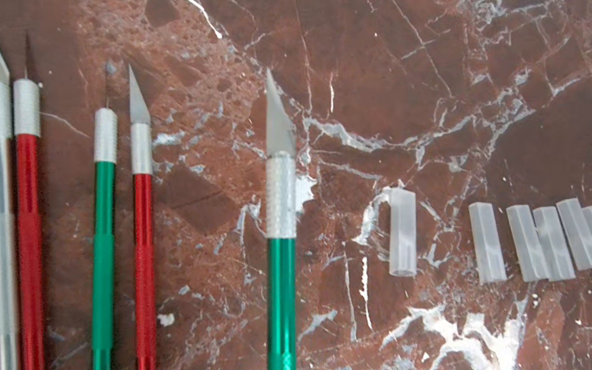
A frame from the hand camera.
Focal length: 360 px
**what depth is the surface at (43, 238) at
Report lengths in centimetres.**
13.2 cm

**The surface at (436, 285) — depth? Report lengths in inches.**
7.4 in

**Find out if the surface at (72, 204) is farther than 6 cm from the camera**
yes

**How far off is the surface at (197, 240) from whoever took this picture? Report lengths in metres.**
0.152 m

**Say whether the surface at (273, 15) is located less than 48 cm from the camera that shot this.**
yes

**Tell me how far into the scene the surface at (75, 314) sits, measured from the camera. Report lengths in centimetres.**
12.9 cm

